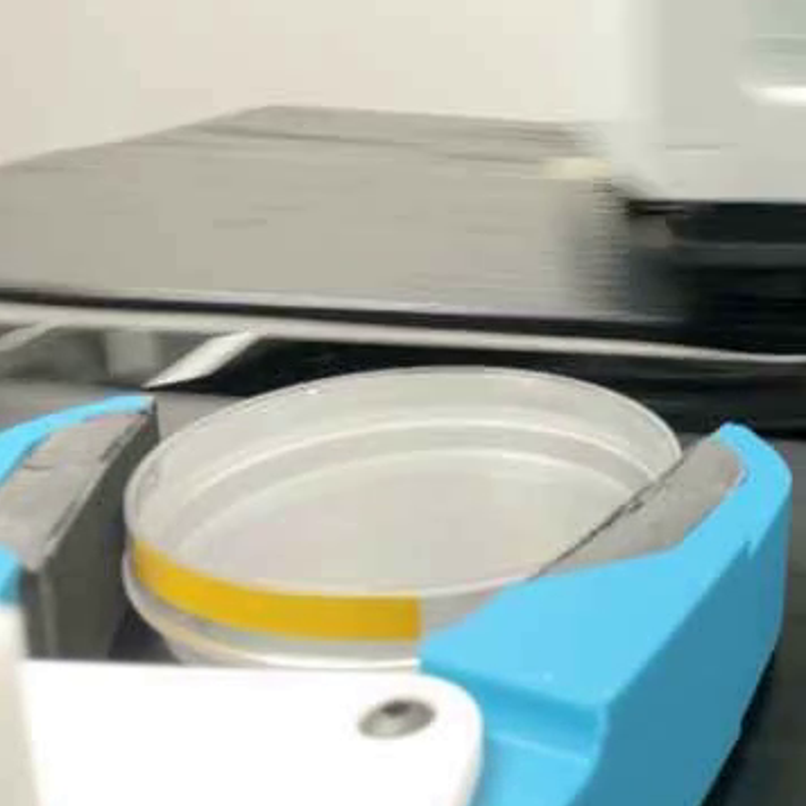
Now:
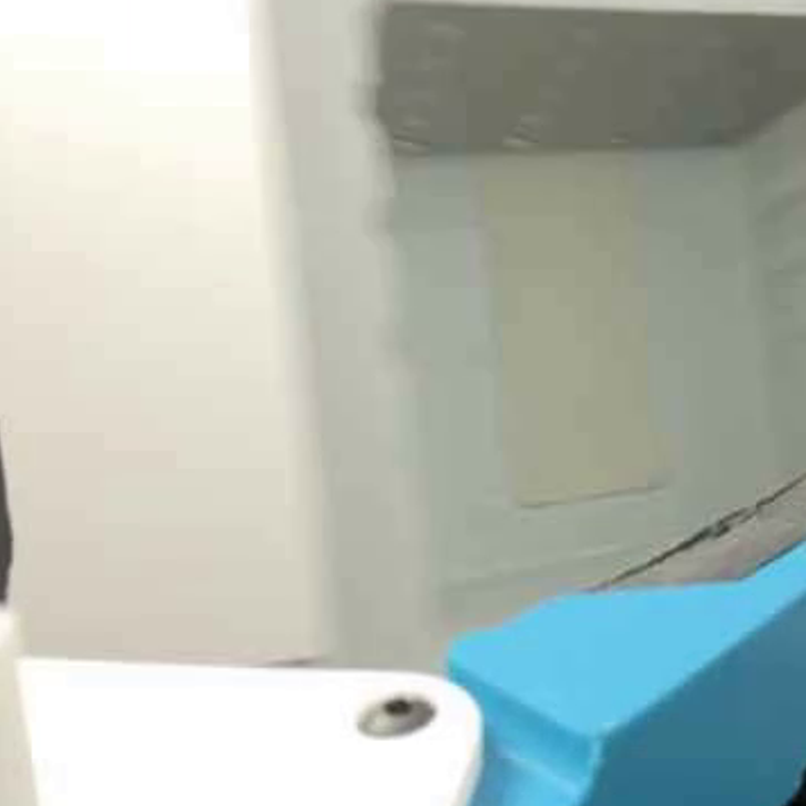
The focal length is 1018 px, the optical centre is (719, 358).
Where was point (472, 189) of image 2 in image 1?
out of view
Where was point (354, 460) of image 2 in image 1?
out of view
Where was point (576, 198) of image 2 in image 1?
out of view
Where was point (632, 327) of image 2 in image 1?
out of view
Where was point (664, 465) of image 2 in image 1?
out of view
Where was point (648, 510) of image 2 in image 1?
out of view
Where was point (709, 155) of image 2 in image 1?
out of view
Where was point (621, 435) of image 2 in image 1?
out of view
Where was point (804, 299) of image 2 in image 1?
out of view
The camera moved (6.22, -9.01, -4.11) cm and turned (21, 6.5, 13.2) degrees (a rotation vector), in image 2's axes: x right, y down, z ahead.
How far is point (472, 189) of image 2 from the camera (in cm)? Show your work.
Match in image 1: out of view, so can't triangulate
Depth ≈ 63.3 cm
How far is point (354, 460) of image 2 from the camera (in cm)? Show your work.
Match in image 1: out of view, so can't triangulate
Depth ≈ 35.7 cm
